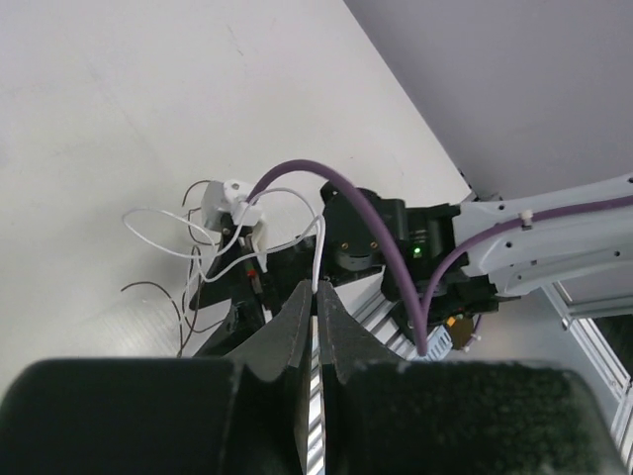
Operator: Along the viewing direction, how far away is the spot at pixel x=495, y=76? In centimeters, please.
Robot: 70.8 centimeters
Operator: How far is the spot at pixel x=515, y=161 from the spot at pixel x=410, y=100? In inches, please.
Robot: 10.1 inches
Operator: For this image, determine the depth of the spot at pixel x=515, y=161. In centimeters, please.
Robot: 75.8 centimeters
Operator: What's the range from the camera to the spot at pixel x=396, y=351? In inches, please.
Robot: 23.0 inches
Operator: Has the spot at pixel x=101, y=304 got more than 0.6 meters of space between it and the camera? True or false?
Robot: False
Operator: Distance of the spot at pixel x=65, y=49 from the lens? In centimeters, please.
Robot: 47.8 centimeters
